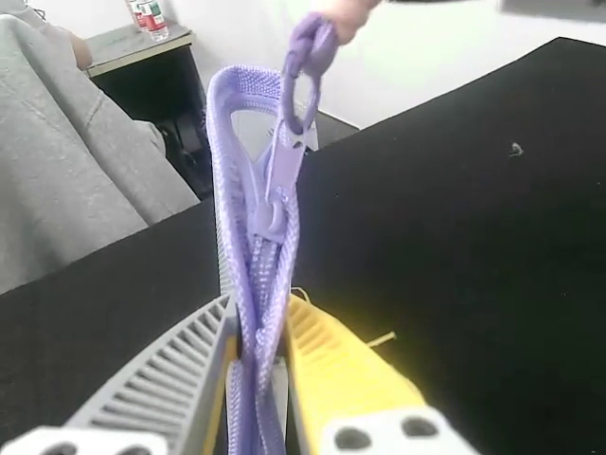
Question: What depth would a depth sensor at the camera report for pixel [318, 412]? Give it in m. Roughly is fine.
Answer: around 0.08 m

Question: Would you say pixel [148, 427] lies more than 0.04 m from where the camera is? Yes or no?
Answer: yes

Question: Along the optical axis, what's the offset from pixel [144, 421] to pixel [41, 252]? Give it in m. Roughly is fine.
Answer: around 0.45 m

Question: Estimate the camera's range to pixel [346, 389]. Give it in m. Roughly is fine.
Answer: around 0.09 m

Question: Can you tell how far pixel [59, 173] is from the camera? Give it in m. Roughly is fine.
Answer: around 0.51 m

Question: How far does the camera sit from pixel [96, 196]? Give it in m. Roughly is fine.
Answer: around 0.53 m

Question: Between pixel [96, 196] and pixel [148, 427], how far is it? Give it in m. Roughly is fine.
Answer: around 0.51 m

